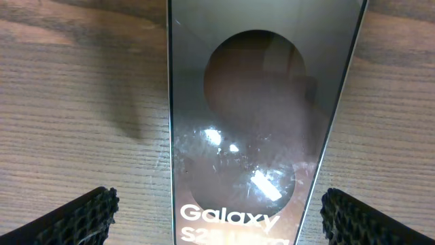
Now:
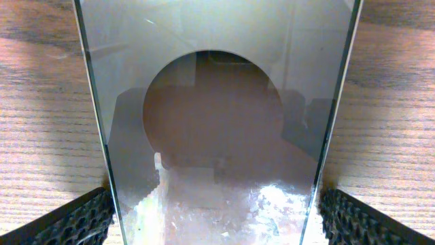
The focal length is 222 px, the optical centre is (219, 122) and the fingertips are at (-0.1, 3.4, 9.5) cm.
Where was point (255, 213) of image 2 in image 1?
[279, 160]
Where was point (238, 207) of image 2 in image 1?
[267, 154]
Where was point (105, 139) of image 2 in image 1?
[171, 90]
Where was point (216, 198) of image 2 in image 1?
[250, 146]
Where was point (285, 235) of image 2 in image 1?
[300, 181]
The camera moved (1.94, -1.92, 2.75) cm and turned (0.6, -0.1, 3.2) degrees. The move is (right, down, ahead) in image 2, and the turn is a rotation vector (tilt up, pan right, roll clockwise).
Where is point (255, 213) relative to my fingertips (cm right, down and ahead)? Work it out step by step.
In image 1: (279, 160)
Lens distortion: small
Without the rotation = (279, 160) rotated by (-0.6, 0.1, -3.2) degrees = (282, 159)
Disparity in y = 159 − 213 = -54 px
Pixels from centre = 159 − 122 = 37 px
Depth = (focal length × move down − pixels from centre × move ahead) / disparity = (222 × (-1.92) − 37 × 2.75) / (-54) = (-426.24 − 101.75) / (-54) = -527.99 / (-54) = 9.8 cm
Right of the camera = (x − centre x) × depth / focal length = (255 − 219) × 9.8 / 222 = 1.6 cm
Down from the camera = (y − centre y) × depth / focal length = (213 − 122) × 9.8 / 222 = 4.0 cm
Offset = (right, down, depth) − fingertips = (1.6, 4.0, 9.8) − (-0.1, 3.4, 9.5) = (1.7, 0.6, 0.3) cm
If I closed now, would that point be between the fingertips? yes
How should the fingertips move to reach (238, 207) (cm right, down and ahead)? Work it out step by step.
In image 1: (267, 154)
Lens distortion: small
Without the rotation = (267, 154) rotated by (-0.6, 0.1, -3.2) degrees = (269, 154)
Disparity in y = 154 − 207 = -53 px
Pixels from centre = 154 − 122 = 32 px
Depth = (focal length × move down − pixels from centre × move ahead) / disparity = (222 × (-1.92) − 32 × 2.75) / (-53) = (-426.24 − 88) / (-53) = -514.24 / (-53) = 9.7 cm
Right of the camera = (x − centre x) × depth / focal length = (238 − 219) × 9.7 / 222 = 0.8 cm
Down from the camera = (y − centre y) × depth / focal length = (207 − 122) × 9.7 / 222 = 3.7 cm
Offset = (right, down, depth) − fingertips = (0.8, 3.7, 9.7) − (-0.1, 3.4, 9.5) = (0.9, 0.3, 0.2) cm
If I closed now, would that point be between the fingertips? yes
